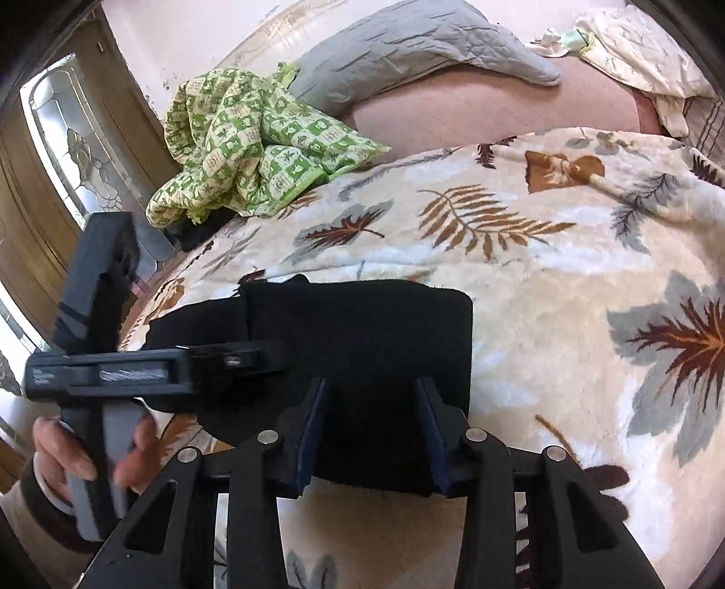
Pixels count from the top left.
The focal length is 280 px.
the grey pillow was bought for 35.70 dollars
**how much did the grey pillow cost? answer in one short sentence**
the grey pillow cost 35.70 dollars.

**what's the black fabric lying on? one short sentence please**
it's lying on a bed-like surface covered with a soft, cream-coloured blanket.

**whats closer to the camera the leaf-print blanket located at (567,281) or point (385,86)**
The leaf-print blanket located at (567,281)

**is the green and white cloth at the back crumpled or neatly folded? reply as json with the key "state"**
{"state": "crumpled"}

**Guess how far the crumpled green checked cloth located at (254,145) is from the lens. [inches]**
18.1 inches

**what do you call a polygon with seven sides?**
a heptagon

**distance from camera to point (209,157), in inches?**
17.0 inches

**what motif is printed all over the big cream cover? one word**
leaves

